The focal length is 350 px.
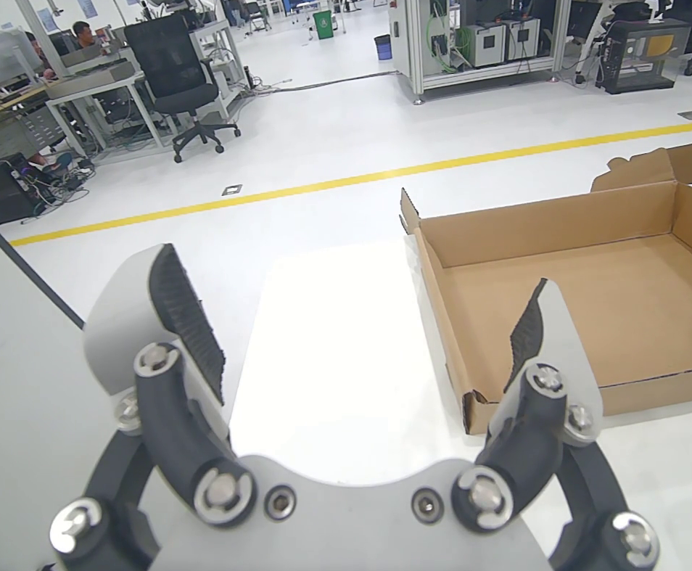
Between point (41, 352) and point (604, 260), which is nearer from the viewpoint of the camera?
point (604, 260)

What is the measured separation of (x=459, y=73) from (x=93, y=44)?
3.839 metres

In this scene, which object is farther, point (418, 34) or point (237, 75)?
point (237, 75)

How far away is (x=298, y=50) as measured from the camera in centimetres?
501.9

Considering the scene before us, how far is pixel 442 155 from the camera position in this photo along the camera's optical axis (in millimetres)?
2141

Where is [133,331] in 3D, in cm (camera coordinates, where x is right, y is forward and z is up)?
(-5.3, 8.7, -1.1)

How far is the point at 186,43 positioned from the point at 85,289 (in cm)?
223.9

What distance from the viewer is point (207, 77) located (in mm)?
2935

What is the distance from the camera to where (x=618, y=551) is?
61mm

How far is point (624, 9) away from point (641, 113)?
1102 millimetres

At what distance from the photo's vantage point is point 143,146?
331.3 centimetres

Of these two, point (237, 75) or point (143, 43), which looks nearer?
point (143, 43)

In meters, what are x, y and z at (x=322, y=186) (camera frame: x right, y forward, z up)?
(-0.146, 2.123, 0.618)

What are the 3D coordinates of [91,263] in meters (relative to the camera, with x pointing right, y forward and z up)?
(-1.473, 1.979, 0.128)

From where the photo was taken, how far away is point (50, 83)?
120.83 inches

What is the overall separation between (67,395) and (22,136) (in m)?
3.838

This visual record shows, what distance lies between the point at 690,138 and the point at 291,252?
7.763 ft

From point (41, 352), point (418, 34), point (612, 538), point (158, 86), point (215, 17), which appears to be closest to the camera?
point (612, 538)

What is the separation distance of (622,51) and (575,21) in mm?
695

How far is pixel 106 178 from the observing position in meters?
2.916

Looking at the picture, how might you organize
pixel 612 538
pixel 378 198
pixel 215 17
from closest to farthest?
pixel 612 538 → pixel 378 198 → pixel 215 17

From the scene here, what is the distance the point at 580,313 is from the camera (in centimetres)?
34.5
